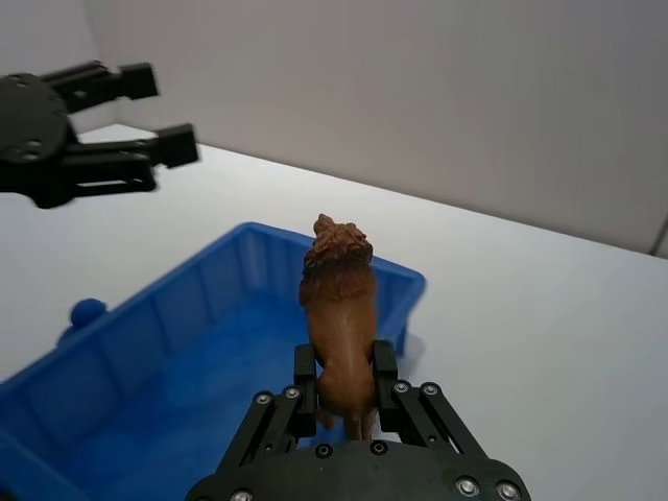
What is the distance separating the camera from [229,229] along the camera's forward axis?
51.4 centimetres

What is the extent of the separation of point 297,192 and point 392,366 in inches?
18.38

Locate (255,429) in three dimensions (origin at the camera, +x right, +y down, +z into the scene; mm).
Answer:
(-24, 56, 128)

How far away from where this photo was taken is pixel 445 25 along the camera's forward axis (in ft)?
1.536

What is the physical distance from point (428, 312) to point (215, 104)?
1.758 ft

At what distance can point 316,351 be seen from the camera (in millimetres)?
165

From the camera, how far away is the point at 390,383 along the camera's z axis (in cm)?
15.0

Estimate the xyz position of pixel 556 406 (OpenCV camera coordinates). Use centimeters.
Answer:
(16.6, 11.5, 30.2)

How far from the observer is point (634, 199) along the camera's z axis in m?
0.450

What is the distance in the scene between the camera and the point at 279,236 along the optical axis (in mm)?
367

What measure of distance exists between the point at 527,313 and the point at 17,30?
862 mm

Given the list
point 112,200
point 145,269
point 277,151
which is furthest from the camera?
point 277,151

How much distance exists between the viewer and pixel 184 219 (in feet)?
1.744

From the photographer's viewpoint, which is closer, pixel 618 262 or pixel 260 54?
pixel 618 262

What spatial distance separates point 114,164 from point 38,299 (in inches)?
12.24

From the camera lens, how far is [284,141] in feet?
2.214

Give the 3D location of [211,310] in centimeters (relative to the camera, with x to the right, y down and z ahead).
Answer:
(-10.6, 5.2, 36.0)

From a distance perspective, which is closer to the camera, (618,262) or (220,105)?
(618,262)

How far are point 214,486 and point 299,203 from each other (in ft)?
1.595

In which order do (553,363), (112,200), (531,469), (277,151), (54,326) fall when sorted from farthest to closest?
(277,151), (112,200), (54,326), (553,363), (531,469)

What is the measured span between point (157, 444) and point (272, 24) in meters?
0.544

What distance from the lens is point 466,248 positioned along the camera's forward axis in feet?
1.556

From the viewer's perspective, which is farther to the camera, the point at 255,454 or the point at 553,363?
the point at 553,363
